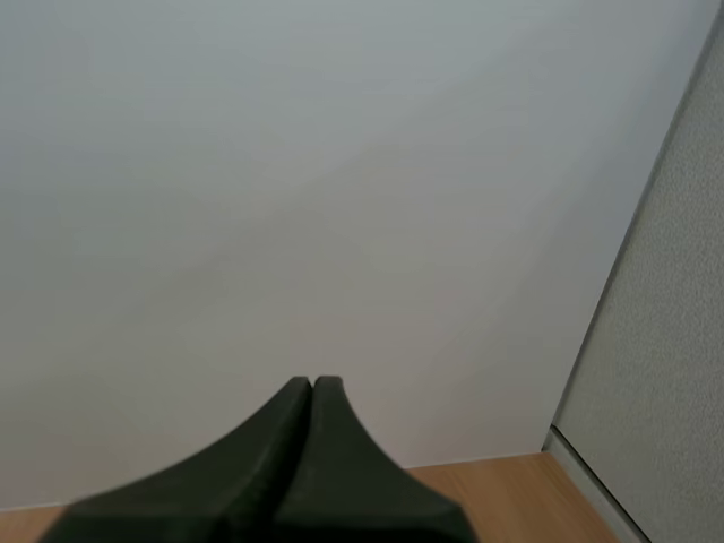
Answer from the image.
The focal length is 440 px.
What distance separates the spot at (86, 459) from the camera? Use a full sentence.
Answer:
Measured from the camera, the spot at (86, 459) is 46.7 cm away.
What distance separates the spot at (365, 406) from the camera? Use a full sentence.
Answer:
Measured from the camera, the spot at (365, 406) is 51.3 cm away.
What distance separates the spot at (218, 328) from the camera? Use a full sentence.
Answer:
Measured from the camera, the spot at (218, 328) is 42.6 cm away.
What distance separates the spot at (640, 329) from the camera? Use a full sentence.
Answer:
Measured from the camera, the spot at (640, 329) is 47.1 cm away.
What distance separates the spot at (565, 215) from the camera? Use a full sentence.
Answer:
Measured from the camera, the spot at (565, 215) is 45.3 cm away.
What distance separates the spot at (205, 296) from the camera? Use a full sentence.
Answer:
Measured from the camera, the spot at (205, 296) is 40.8 cm away.
